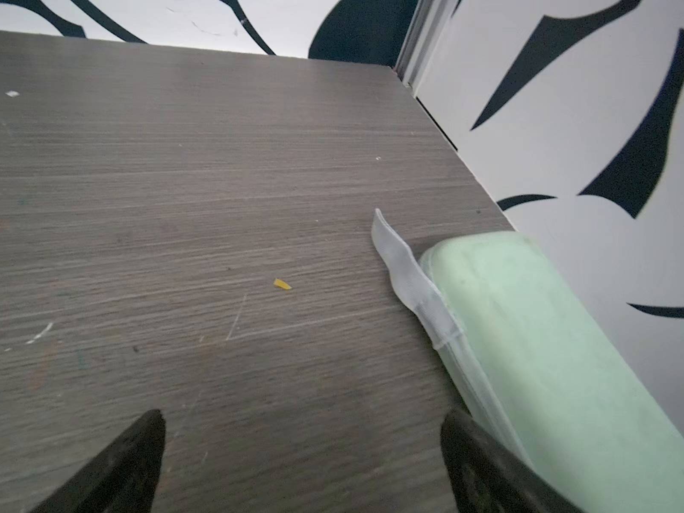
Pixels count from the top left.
Question: Say which is nearer to the lens: the spot at pixel 168,232 or the spot at pixel 95,329.
Answer: spot at pixel 95,329

Question: Say which is nearer to the lens: the spot at pixel 440,495 or the spot at pixel 101,420.
Answer: spot at pixel 101,420

Question: Say which is nearer to the lens: the spot at pixel 410,311 or the spot at pixel 101,46.
Answer: spot at pixel 410,311

Question: Is the spot at pixel 276,484 less than 5 centimetres away from where the picture was taken?
Answer: no

Question: Give an estimate of the distance between the spot at pixel 101,420 and the spot at pixel 95,329. (Unit: centimetres) Just the number.
Answer: 4.2

